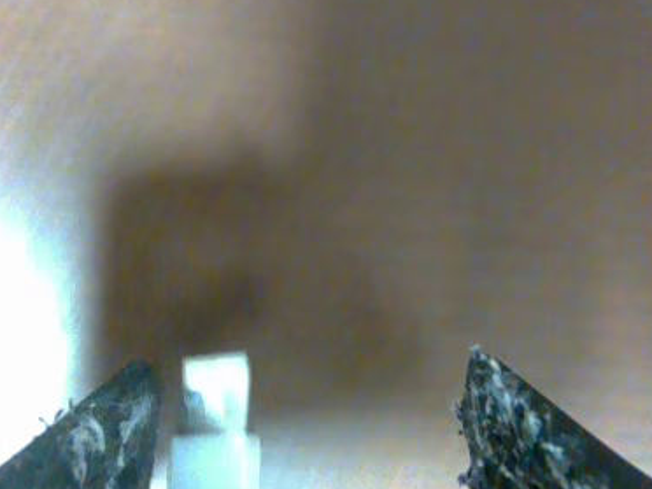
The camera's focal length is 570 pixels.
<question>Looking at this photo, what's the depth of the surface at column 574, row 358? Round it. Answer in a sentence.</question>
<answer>The z-distance from the camera to the surface at column 574, row 358 is 0.12 m.</answer>
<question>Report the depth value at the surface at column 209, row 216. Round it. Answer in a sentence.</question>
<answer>The surface at column 209, row 216 sits 0.10 m from the camera.</answer>
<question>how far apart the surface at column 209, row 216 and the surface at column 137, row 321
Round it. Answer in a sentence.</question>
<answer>The vector from the surface at column 209, row 216 to the surface at column 137, row 321 has a length of 0.02 m.</answer>
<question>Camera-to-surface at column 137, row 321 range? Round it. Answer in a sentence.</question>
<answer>The depth of the surface at column 137, row 321 is 0.10 m.</answer>
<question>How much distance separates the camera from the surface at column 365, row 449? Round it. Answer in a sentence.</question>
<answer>The distance from the camera to the surface at column 365, row 449 is 0.11 m.</answer>
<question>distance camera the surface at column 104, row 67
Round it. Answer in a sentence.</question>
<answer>In this image, the depth of the surface at column 104, row 67 is roughly 0.09 m.</answer>
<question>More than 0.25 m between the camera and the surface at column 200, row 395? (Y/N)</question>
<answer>N</answer>
